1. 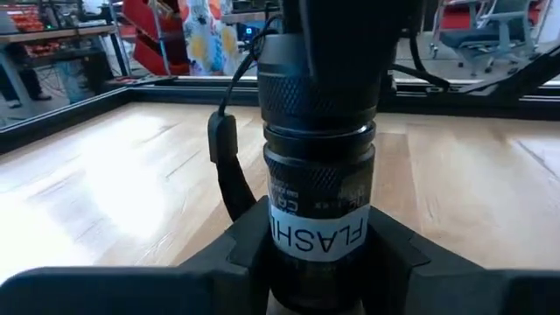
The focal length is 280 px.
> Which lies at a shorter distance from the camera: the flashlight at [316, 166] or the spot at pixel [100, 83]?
The flashlight at [316, 166]
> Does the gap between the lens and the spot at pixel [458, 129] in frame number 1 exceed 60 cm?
No
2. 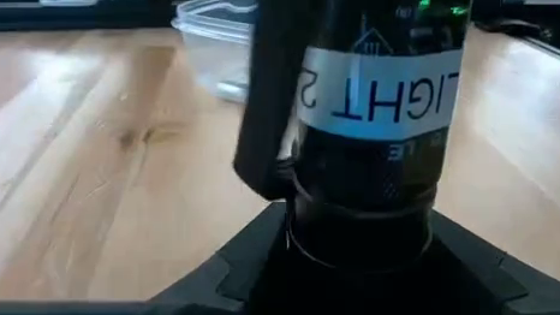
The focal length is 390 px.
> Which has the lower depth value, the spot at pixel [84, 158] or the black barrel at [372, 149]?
The black barrel at [372, 149]
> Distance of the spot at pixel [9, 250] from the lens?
Around 14.4 cm
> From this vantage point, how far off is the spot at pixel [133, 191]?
Around 17.3 cm
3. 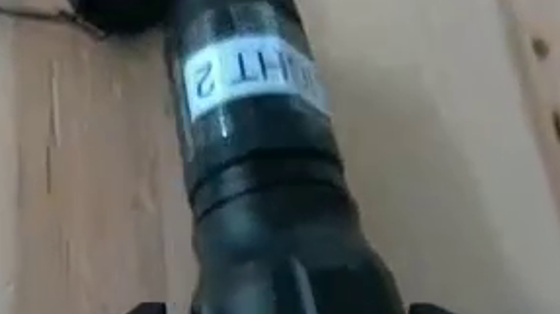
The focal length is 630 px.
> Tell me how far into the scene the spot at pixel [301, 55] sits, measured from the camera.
Around 12.4 cm
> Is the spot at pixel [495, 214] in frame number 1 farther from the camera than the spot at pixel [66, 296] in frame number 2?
Yes
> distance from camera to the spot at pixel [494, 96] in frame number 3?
Around 15.8 cm
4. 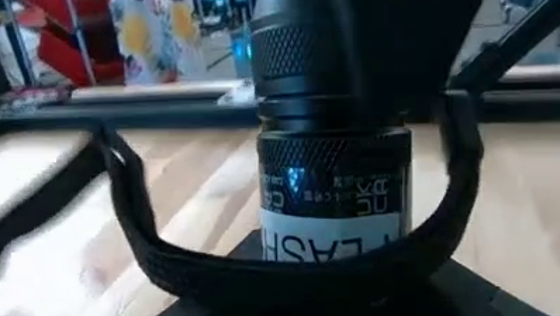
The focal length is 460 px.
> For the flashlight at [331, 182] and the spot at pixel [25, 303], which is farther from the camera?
The spot at pixel [25, 303]
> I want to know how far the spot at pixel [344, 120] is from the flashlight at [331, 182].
Around 1.0 cm
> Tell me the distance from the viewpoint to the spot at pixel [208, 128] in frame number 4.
Around 47.1 cm
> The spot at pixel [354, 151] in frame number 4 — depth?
Around 7.0 cm
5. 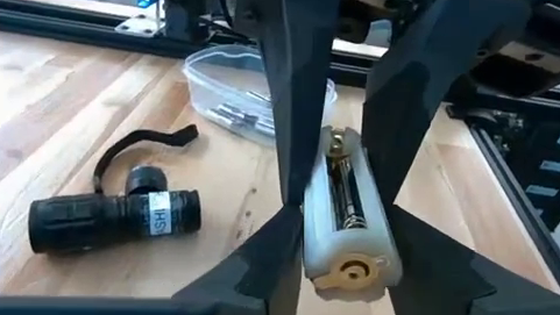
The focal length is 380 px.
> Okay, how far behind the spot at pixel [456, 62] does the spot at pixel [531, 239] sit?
Around 16.2 cm
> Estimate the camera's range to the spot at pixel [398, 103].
Around 12.2 cm
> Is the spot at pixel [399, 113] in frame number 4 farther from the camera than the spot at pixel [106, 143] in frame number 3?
No
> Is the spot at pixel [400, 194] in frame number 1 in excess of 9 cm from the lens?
Yes
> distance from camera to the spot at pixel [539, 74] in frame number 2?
Around 28.8 cm
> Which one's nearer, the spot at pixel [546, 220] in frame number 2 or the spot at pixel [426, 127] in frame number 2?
The spot at pixel [426, 127] in frame number 2
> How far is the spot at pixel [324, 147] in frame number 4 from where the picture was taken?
Around 7.0 cm
